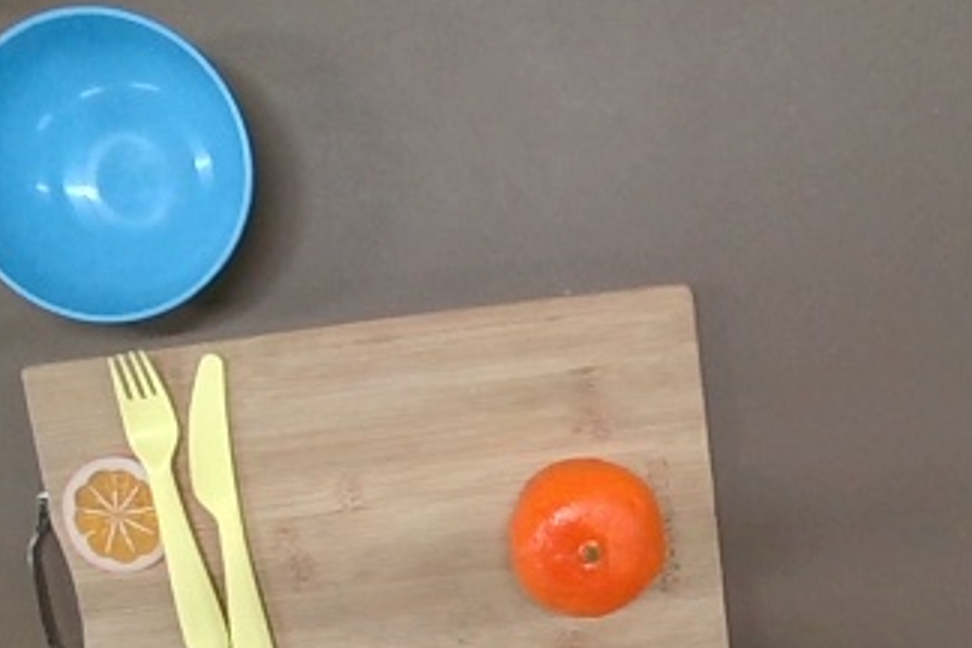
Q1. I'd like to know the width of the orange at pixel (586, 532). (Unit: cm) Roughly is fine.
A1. 7 cm.

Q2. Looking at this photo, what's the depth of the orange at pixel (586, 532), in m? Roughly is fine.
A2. 0.52 m.

